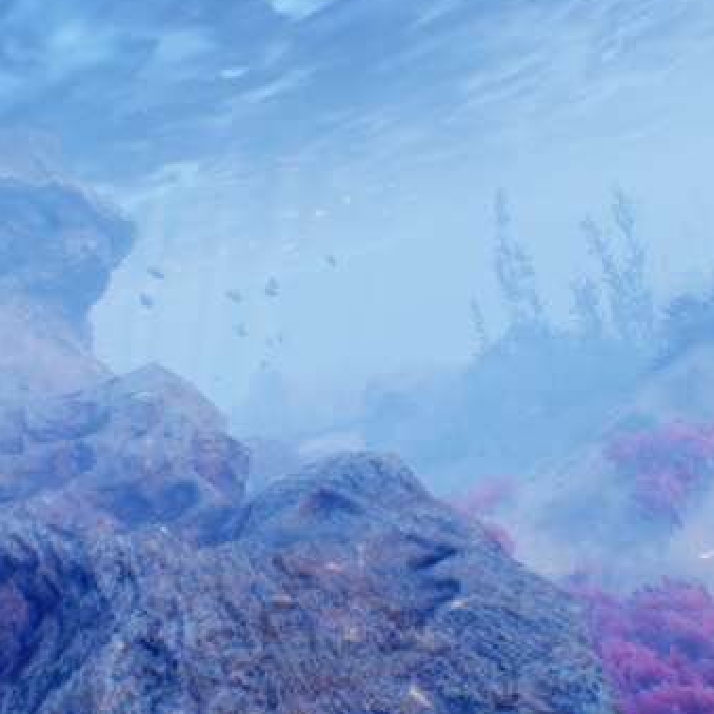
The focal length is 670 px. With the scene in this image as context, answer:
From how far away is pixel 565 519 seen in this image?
1421 cm

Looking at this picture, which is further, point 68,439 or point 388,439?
point 388,439

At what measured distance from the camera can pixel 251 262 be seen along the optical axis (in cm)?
5942

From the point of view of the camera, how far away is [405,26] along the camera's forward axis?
19.0 m

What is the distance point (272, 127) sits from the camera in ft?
80.8

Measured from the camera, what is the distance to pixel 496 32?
2125 cm

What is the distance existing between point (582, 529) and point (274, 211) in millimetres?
30523

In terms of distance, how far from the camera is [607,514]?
13.6 m

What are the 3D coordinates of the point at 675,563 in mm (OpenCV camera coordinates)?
(5532, 3592, 11538)

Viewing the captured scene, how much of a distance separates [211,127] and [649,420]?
54.3 ft

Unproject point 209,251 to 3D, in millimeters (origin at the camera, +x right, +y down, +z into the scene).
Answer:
(-10358, -7386, 47917)

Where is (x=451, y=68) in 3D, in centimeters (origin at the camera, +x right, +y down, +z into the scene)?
(329, -993, 2345)

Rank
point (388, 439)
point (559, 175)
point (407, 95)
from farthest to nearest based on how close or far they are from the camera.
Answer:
point (559, 175) > point (388, 439) > point (407, 95)

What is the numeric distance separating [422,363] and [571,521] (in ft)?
66.0

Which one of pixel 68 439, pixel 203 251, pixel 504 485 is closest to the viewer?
pixel 68 439

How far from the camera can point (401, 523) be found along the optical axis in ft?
21.7

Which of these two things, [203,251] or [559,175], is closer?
[203,251]

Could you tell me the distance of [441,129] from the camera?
103 ft

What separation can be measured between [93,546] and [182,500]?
218 inches

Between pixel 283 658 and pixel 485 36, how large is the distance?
21.5 metres

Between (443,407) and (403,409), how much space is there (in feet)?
6.24

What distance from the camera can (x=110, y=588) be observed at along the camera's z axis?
457cm

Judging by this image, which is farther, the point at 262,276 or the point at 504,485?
the point at 262,276
